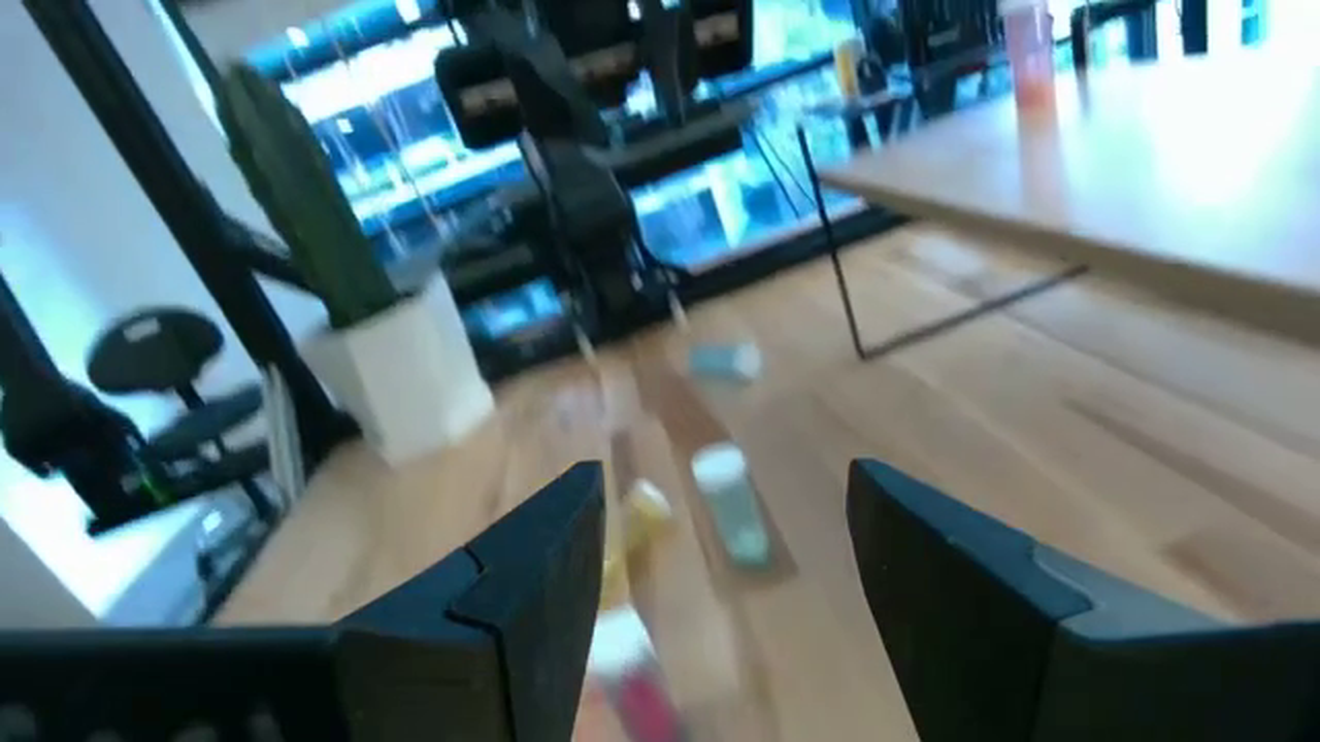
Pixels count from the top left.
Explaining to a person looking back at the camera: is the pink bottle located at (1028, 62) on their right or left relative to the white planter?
left
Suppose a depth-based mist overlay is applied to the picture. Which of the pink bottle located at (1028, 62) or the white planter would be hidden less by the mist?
the pink bottle
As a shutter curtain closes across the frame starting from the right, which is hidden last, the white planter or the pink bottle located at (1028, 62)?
the white planter
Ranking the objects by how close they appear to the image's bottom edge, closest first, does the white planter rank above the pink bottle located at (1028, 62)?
yes
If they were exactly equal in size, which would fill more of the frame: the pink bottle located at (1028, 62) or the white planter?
the pink bottle
